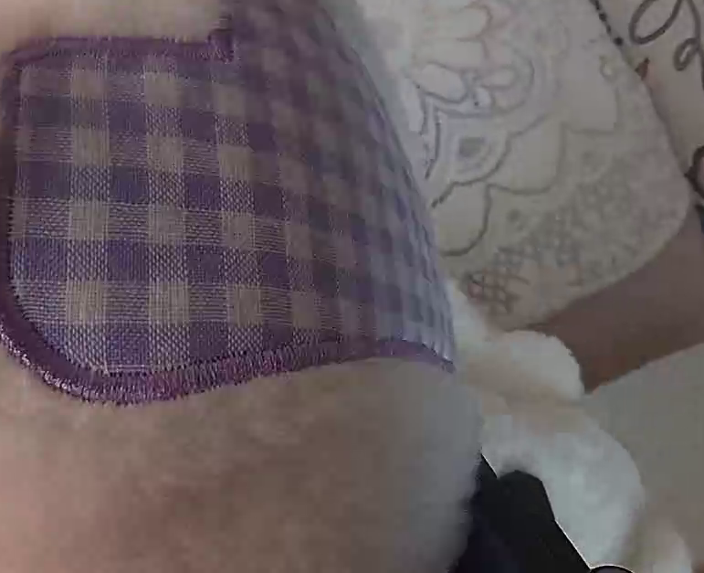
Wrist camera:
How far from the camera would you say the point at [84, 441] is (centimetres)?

It's 5.9 centimetres away.

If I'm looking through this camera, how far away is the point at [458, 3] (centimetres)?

It's about 49.3 centimetres away.

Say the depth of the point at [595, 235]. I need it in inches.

I'd estimate 20.4 inches.

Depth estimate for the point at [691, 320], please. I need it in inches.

The depth is 21.3 inches.

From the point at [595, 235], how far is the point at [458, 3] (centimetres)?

The distance is about 23.3 centimetres.

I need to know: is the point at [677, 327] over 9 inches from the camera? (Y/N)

Y

